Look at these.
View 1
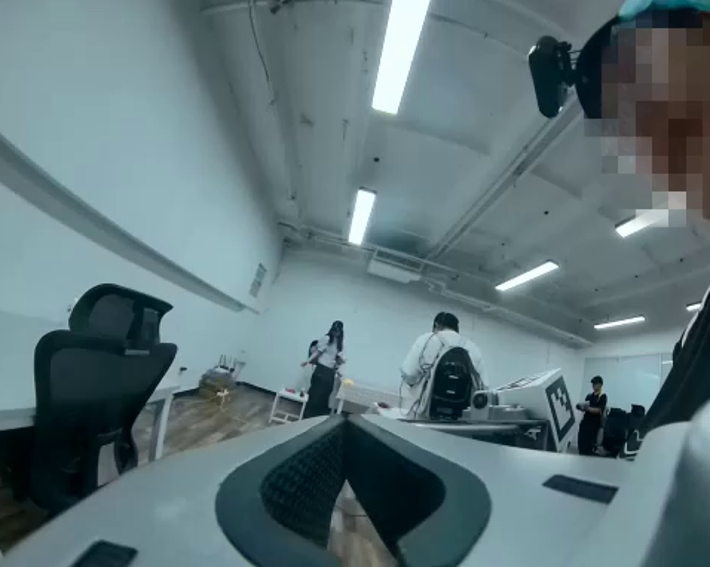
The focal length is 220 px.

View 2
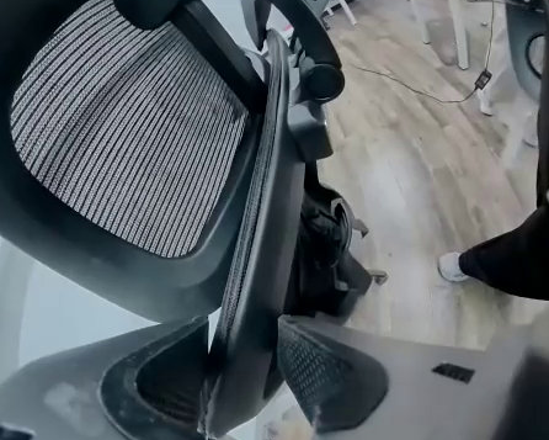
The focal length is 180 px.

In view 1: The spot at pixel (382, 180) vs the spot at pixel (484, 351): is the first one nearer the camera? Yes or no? Yes
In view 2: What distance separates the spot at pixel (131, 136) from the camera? 0.4 feet
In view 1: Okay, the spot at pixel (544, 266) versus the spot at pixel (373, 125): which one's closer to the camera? The spot at pixel (373, 125)
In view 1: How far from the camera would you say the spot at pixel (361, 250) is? 12.4 feet
